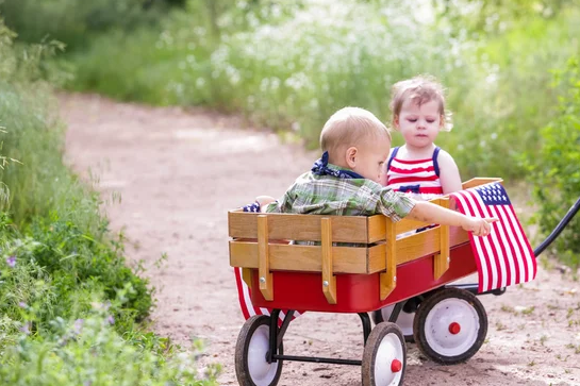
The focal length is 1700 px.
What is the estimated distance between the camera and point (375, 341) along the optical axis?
7.17m

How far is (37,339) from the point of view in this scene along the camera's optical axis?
681cm

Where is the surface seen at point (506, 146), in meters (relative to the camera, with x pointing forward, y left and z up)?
(15.89, -2.02, 0.44)

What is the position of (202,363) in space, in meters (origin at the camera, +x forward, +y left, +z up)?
(8.80, 0.45, -0.88)

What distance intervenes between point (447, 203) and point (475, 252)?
35 cm

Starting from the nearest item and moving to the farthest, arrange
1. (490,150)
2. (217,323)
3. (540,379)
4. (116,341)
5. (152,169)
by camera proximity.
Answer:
1. (116,341)
2. (540,379)
3. (217,323)
4. (490,150)
5. (152,169)

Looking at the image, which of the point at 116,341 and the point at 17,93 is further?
the point at 17,93

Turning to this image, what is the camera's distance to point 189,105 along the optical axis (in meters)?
28.4

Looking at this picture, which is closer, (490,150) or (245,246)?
(245,246)

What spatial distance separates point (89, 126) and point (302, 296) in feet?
63.2

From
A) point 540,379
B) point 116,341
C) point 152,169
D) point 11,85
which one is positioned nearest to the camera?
point 116,341

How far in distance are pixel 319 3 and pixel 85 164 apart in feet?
25.3

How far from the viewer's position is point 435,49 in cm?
1972

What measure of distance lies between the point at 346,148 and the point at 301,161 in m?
12.2

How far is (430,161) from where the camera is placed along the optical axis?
8.89m

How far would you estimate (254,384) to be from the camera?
764cm

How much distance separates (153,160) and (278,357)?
43.8 ft

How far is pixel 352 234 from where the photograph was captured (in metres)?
7.00

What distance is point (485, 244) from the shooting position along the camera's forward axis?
830cm

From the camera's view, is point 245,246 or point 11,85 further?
point 11,85

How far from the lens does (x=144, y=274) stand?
11778 mm

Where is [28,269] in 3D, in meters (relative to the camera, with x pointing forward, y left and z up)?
(8.31, 1.28, -0.38)

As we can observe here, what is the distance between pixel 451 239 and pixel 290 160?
11856 millimetres
